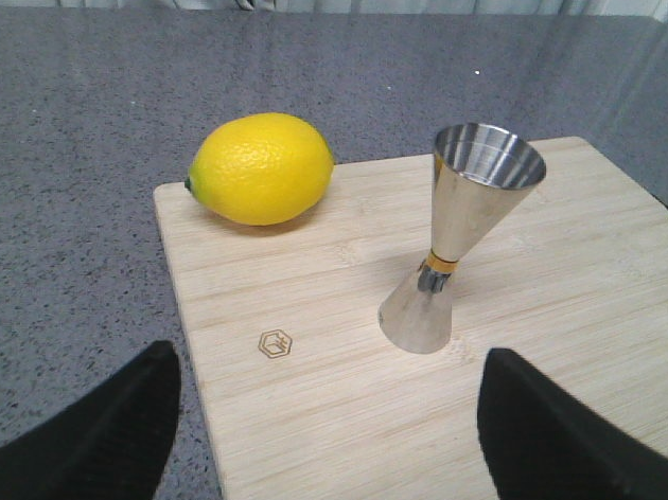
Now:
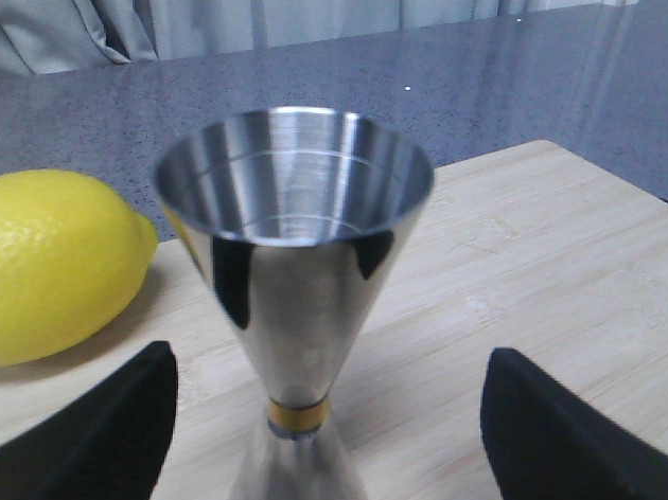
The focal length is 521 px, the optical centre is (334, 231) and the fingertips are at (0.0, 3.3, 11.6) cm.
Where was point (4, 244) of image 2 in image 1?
[278, 157]
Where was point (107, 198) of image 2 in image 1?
[320, 139]
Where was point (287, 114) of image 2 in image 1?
[486, 128]
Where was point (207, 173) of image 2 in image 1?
[449, 143]
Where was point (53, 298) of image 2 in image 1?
[294, 191]
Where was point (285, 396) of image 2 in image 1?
[445, 253]
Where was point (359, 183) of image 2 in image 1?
[507, 167]
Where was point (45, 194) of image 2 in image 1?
[296, 131]
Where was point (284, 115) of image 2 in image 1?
[484, 128]
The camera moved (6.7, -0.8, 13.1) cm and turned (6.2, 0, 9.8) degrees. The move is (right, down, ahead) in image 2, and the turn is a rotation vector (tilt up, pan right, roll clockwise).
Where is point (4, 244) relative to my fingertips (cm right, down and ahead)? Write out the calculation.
In image 1: (278, 157)
Lens distortion: small
Corrected for the turn = (278, 157) rotated by (-6.2, 0, -9.8) degrees = (272, 224)
Shift in x = 272 - 4 = 268 px
Pixels from centre = 272 - 334 = -62 px
Depth = (focal length × move right - pixels from centre × move ahead) / shift = (521 × 6.7 - (-62) × 13.1) / 268 = (3490.7 - (-812.2)) / 268 = 4302.9 / 268 = 16.1 cm
Right of the camera = (x - centre x) × depth / focal length = (4 - 334) × 16.1 / 521 = -10.2 cm
Down from the camera = (y - centre y) × depth / focal length = (244 - 231) × 16.1 / 521 = 0.4 cm
Offset = (right, down, depth) - fingertips = (-10.2, 0.4, 16.1) - (0.0, 3.3, 11.6) = (-10.2, -2.9, 4.5) cm
Between the fingers? no
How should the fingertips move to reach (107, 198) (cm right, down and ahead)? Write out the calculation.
In image 1: (320, 139)
Lens distortion: small
Corrected for the turn = (320, 139) rotated by (-6.2, 0, -9.8) degrees = (310, 200)
Shift in x = 310 - 107 = 203 px
Pixels from centre = 310 - 334 = -24 px
Depth = (focal length × move right - pixels from centre × move ahead) / shift = (521 × 6.7 - (-24) × 13.1) / 203 = (3490.7 - (-314.4)) / 203 = 3805.1 / 203 = 18.7 cm
Right of the camera = (x - centre x) × depth / focal length = (107 - 334) × 18.7 / 521 = -8.1 cm
Down from the camera = (y - centre y) × depth / focal length = (198 - 231) × 18.7 / 521 = -1.2 cm
Offset = (right, down, depth) - fingertips = (-8.1, -1.2, 18.7) - (0.0, 3.3, 11.6) = (-8.1, -4.5, 7.1) cm
Between the fingers? no
